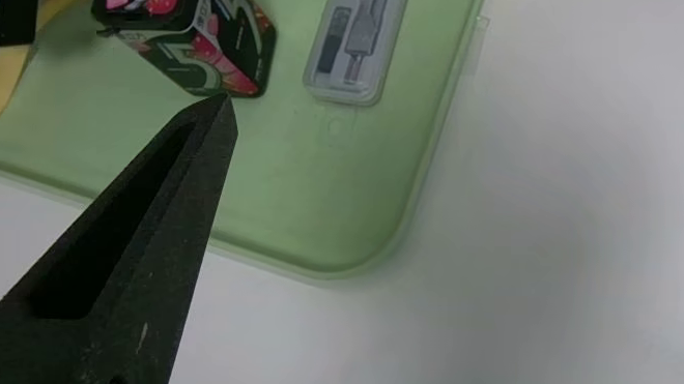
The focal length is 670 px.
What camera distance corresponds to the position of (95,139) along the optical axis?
0.358 m

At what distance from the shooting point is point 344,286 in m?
0.296

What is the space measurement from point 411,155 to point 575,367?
0.369 ft

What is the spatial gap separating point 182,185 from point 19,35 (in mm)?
249

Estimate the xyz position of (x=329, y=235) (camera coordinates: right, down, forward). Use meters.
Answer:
(-0.005, 0.019, 0.304)

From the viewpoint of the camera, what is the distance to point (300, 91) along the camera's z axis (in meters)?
0.328

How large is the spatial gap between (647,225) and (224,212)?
0.188 m

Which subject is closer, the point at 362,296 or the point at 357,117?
the point at 362,296

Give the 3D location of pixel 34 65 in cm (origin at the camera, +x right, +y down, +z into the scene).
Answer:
(-16.5, -7.0, 38.6)

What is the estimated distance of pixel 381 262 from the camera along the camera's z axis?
0.963ft

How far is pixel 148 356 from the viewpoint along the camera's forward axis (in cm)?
9.0

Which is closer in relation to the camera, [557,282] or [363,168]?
[557,282]

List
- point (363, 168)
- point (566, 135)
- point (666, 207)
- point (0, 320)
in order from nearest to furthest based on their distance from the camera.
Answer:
point (0, 320) < point (666, 207) < point (566, 135) < point (363, 168)

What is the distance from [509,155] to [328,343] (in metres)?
0.111

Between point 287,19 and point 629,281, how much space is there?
20.6cm

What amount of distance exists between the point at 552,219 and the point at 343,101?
4.29 inches

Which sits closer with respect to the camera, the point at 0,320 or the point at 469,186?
the point at 0,320

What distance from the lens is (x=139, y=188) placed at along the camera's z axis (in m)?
0.098

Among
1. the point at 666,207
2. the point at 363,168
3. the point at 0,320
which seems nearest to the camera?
the point at 0,320

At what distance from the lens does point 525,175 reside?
28.3 centimetres

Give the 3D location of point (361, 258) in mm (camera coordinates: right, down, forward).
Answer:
(9, 28, 296)

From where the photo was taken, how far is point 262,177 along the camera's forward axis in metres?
0.322

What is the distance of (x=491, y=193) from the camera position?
11.25 inches
